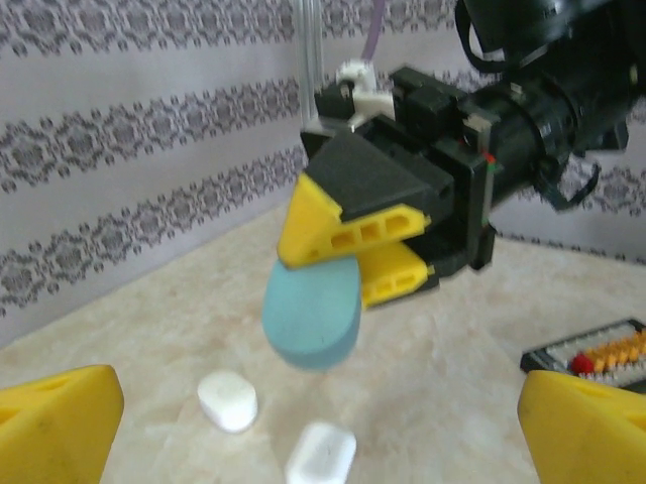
nearest to cam (the surface at (359, 101)|the surface at (136, 19)): surface at (359, 101)
farther item, the surface at (228, 301) vs the surface at (218, 417): surface at (228, 301)
the surface at (503, 24) depth estimate (centimeters): 18.9
camera-to-surface at (382, 222) distance (centimeters): 16.3
distance from the surface at (359, 101) to the surface at (228, 301) (centimeters): 35.4
the surface at (502, 166) camera depth (centimeters): 17.9
